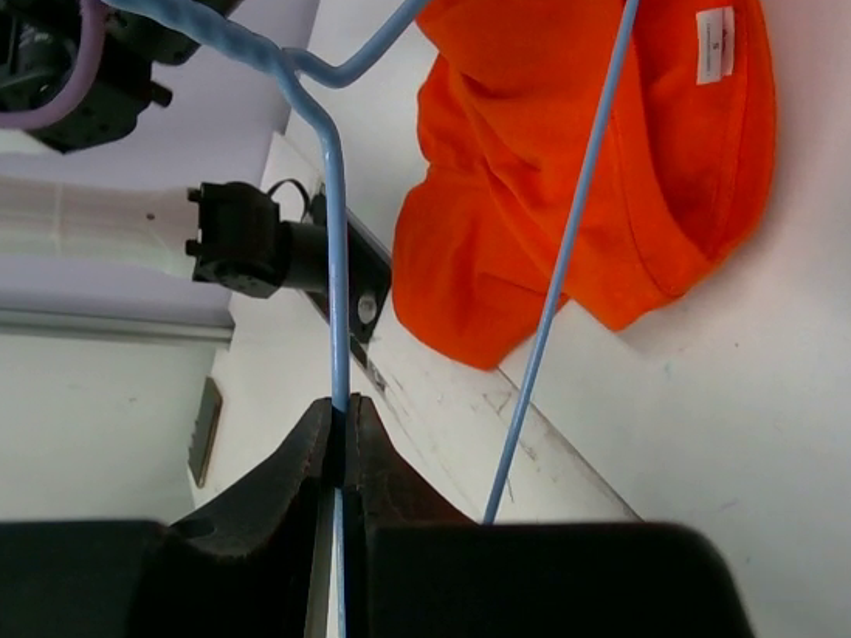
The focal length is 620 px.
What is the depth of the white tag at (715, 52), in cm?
24.6
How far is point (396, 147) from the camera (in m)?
0.527
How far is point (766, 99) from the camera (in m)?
0.239
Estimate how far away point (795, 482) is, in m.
0.234
